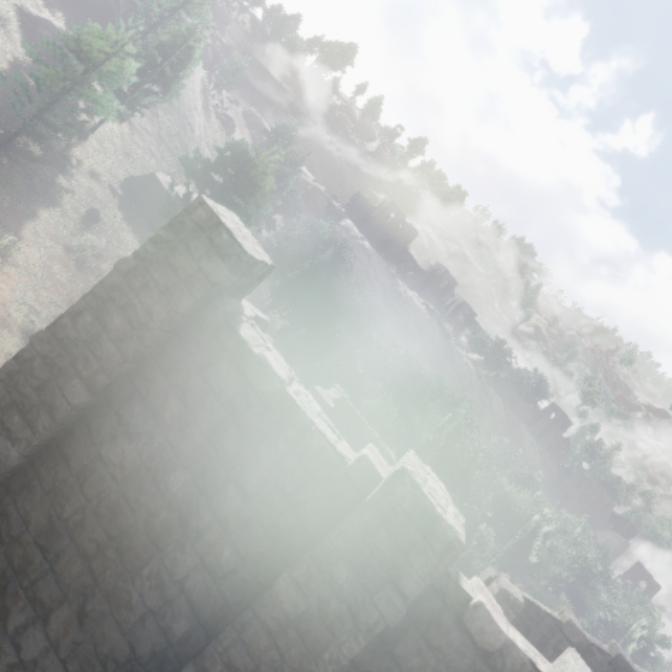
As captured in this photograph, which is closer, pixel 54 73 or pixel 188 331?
pixel 188 331

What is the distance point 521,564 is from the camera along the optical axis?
197 feet

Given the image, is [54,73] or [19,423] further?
[54,73]

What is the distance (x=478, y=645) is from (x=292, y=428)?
12.1 ft

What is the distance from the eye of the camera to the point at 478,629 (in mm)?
7580

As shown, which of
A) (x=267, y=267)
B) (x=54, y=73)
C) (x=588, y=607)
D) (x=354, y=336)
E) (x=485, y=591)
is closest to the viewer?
(x=485, y=591)

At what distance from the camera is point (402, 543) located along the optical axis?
24.7 ft

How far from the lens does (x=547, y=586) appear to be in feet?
220

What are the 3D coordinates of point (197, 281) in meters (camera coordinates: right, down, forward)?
(-2.00, -0.87, 8.43)

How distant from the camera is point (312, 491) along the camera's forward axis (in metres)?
8.24

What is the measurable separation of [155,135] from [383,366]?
1198 inches

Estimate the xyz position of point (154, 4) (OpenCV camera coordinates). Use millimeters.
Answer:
(-15598, -28767, 45978)

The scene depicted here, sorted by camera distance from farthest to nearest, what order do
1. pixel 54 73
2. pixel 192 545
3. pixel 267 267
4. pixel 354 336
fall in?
pixel 354 336 → pixel 54 73 → pixel 267 267 → pixel 192 545

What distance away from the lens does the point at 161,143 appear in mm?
52688

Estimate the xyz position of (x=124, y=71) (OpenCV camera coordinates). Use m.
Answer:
(-10.32, -13.18, 26.97)

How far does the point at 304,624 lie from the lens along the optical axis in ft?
25.5

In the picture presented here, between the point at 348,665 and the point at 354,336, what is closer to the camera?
the point at 348,665

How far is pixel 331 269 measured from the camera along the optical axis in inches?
1917

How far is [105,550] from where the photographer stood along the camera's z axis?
8.92m

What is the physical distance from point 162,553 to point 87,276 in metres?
25.7

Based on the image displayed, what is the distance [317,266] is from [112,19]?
29.3 meters

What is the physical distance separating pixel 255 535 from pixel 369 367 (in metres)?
41.3

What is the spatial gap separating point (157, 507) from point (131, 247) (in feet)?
103
